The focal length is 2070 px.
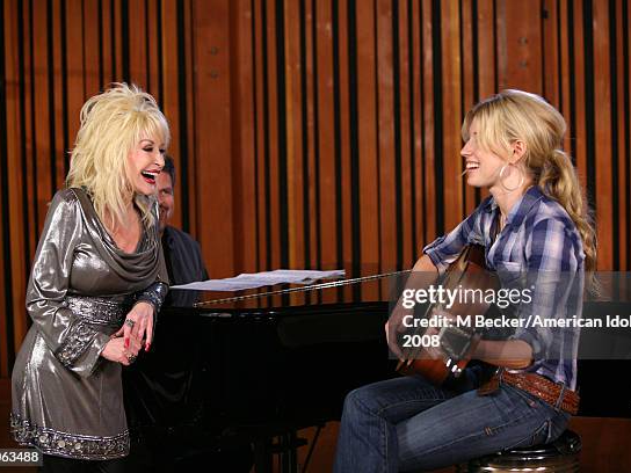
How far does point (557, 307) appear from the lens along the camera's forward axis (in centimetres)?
454

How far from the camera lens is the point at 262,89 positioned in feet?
38.2

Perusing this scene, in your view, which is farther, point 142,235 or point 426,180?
point 426,180

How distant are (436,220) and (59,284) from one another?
6.64 meters

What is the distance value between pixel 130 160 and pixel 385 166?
21.1ft

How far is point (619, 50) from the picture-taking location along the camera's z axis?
11.0m

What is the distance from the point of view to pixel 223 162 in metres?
11.7

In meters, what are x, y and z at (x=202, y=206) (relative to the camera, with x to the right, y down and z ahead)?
(-0.64, -0.17, 11.77)

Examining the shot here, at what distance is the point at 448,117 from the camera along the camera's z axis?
11.4 m

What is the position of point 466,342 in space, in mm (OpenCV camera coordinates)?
(338, 237, 4616)

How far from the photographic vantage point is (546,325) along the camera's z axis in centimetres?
454

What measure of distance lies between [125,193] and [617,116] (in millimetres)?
6203

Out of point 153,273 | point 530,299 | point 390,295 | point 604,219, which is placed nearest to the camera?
point 530,299

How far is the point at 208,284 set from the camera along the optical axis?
7.16 meters

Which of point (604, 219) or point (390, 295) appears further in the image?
point (604, 219)

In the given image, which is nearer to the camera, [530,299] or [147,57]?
[530,299]

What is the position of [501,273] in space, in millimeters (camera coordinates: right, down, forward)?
(434, 85, 4815)

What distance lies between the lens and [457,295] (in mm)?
4729

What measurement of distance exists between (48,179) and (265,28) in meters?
1.55

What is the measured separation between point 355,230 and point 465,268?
6846 mm

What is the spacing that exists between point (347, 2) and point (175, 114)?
3.83 feet

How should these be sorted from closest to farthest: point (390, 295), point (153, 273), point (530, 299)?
1. point (530, 299)
2. point (153, 273)
3. point (390, 295)

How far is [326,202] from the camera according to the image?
11.7 metres
